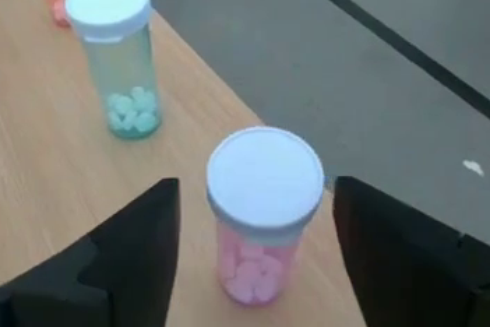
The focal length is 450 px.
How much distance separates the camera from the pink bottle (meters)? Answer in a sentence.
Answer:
The pink bottle has a depth from the camera of 0.095 m.
